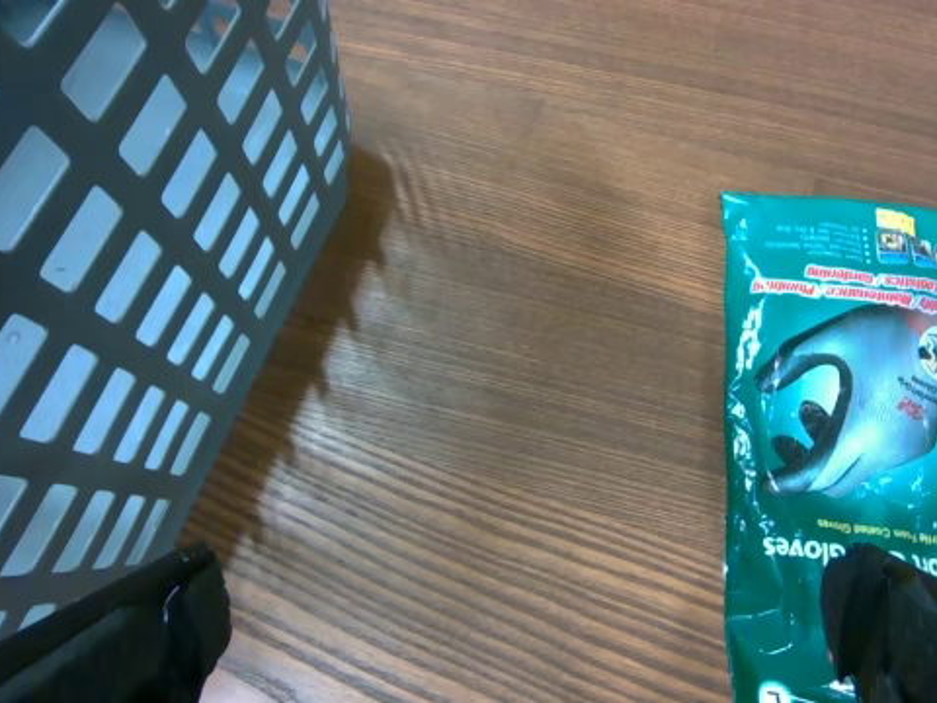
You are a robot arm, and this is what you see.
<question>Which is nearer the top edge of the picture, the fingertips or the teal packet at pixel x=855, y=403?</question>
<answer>The teal packet at pixel x=855, y=403 is nearer the top of the picture than the fingertips.</answer>
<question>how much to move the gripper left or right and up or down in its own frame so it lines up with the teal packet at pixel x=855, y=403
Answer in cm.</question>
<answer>Move the gripper 15 cm right and 8 cm down.</answer>
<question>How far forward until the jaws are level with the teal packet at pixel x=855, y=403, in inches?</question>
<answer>About 7 in along the axis.</answer>
